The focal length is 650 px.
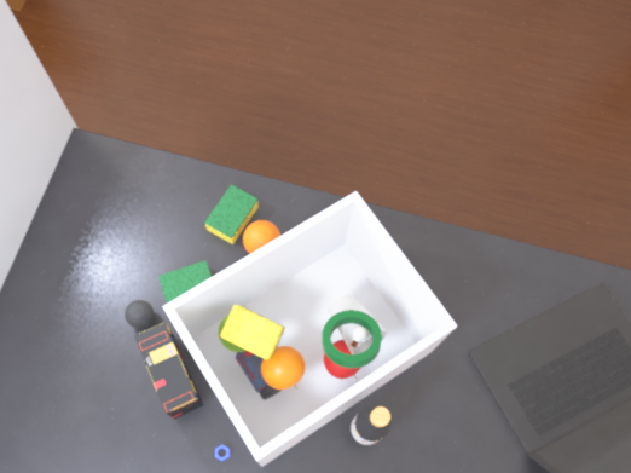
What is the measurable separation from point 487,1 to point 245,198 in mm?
1697

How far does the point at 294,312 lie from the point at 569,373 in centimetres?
56.2

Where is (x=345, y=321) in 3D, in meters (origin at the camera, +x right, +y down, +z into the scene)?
(0.053, 0.154, 1.164)

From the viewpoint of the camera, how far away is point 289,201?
55.51 inches

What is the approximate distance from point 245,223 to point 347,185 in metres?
0.938

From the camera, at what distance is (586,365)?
4.217 ft

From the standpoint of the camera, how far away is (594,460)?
1137 mm

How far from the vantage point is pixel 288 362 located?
113.5 cm

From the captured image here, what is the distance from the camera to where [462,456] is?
1.221 meters

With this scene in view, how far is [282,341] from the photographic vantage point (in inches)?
50.72

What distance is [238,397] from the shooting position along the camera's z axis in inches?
48.92

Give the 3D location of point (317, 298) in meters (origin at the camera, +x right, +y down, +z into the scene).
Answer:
(0.003, 0.128, 1.326)

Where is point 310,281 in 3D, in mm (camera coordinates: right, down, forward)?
(-12, 94, 1339)

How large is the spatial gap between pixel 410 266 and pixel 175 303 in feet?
1.343

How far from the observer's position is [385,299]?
4.346 feet

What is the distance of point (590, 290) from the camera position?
4.420ft
